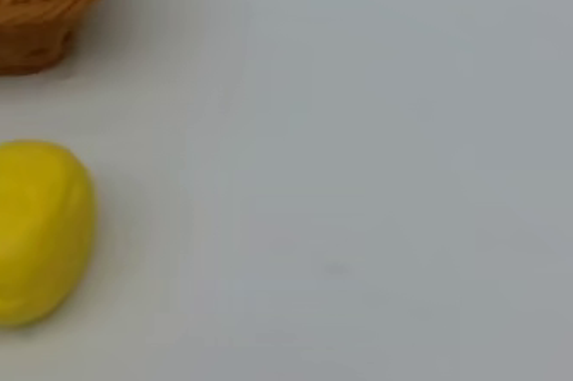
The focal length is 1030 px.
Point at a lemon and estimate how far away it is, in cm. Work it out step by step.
Location: (18, 218)
Endpoints: (14, 143), (14, 325)
Span in pixels = 325 − 143 = 182 px
Real span ≈ 7.7 cm
Depth = focal length × real span ÷ span in pixels = 1030 × 7.7 ÷ 182 = 43.6 cm
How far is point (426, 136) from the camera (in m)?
0.509
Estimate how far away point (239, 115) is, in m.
0.523
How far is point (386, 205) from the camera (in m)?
0.479
